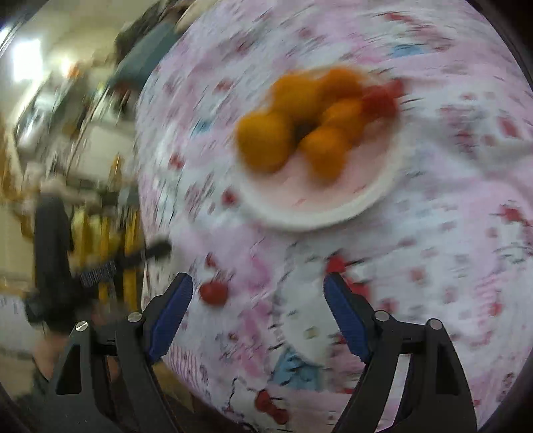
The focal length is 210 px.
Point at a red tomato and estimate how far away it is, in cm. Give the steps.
Location: (213, 292)
Edges: (199, 292), (228, 294)
Apparent size = sqrt((228 - 199)^2 + (294 - 292)^2) = 29 px
Real size ≈ 3.2 cm
Depth = focal length * real size / apparent size = 210 * 3.2 / 29 = 23.2 cm
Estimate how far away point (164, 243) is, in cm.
21.7
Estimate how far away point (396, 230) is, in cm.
13.1
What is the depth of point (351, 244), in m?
0.155
